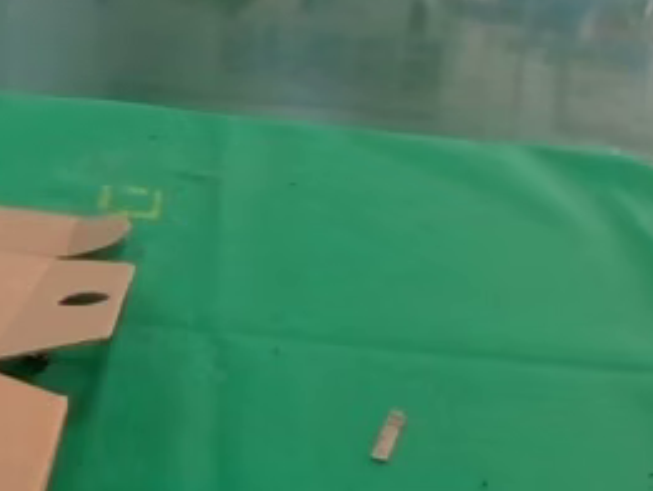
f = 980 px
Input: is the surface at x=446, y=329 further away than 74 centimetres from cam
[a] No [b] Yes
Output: a
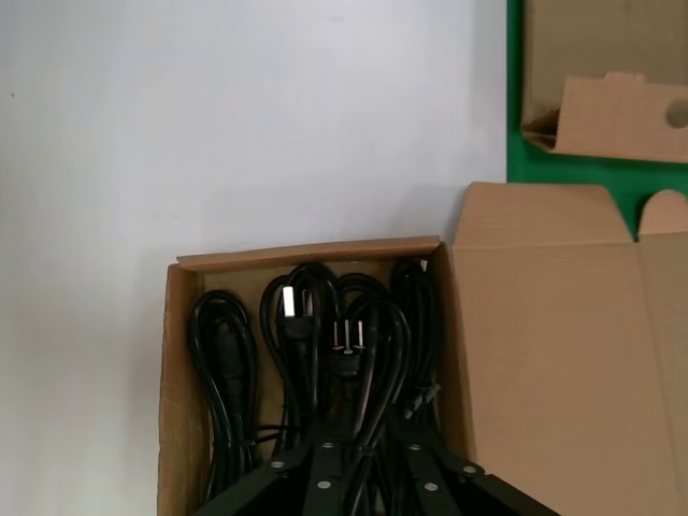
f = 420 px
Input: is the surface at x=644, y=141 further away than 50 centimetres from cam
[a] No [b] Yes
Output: a
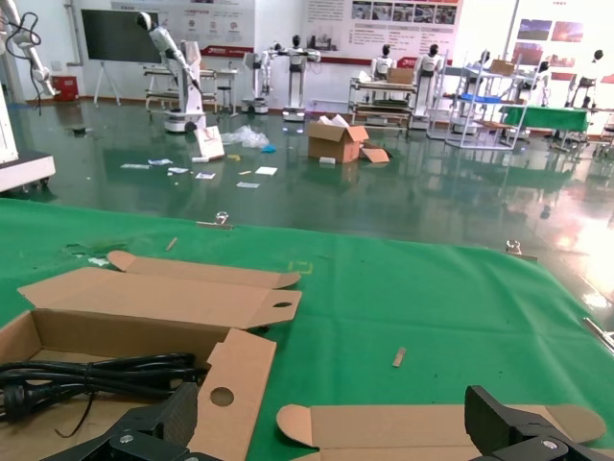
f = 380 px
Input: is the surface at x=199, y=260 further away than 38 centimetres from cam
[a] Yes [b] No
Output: a
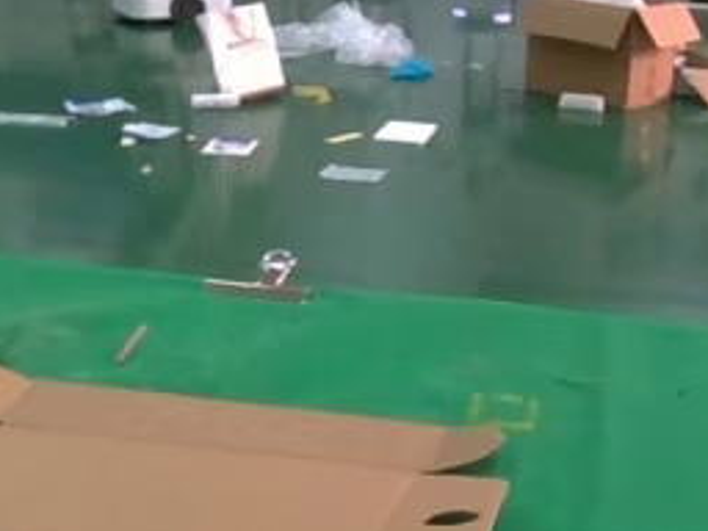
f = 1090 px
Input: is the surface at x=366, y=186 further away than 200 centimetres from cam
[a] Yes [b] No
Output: a
